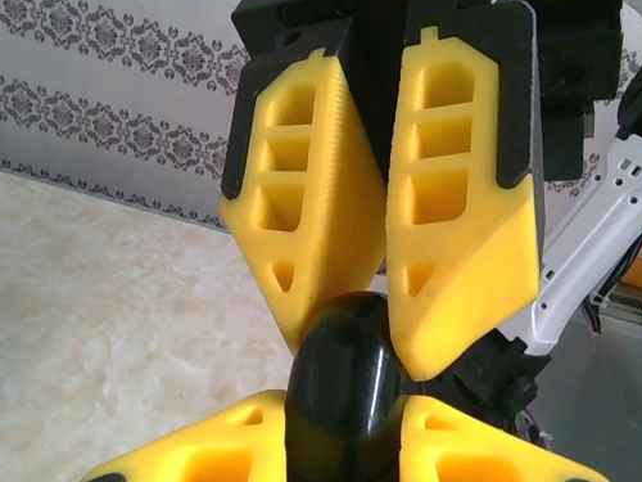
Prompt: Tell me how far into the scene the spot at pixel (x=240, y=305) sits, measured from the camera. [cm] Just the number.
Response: 61.4

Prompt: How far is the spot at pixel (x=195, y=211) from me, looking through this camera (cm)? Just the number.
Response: 80.5

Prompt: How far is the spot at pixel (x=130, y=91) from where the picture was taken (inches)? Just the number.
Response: 28.2

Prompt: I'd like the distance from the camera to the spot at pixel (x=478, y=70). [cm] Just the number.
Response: 9.4

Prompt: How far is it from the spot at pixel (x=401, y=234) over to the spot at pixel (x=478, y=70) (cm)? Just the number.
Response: 3.5

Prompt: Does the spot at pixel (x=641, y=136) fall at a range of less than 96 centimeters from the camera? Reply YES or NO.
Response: YES

